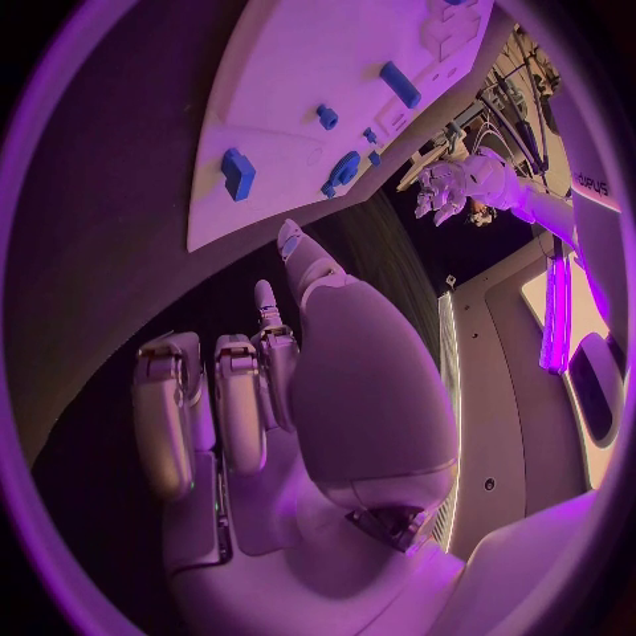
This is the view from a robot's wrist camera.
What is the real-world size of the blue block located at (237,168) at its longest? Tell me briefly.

Around 3.0 cm long.

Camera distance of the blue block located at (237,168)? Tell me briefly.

Roughly 9.3 cm from the viewpoint.

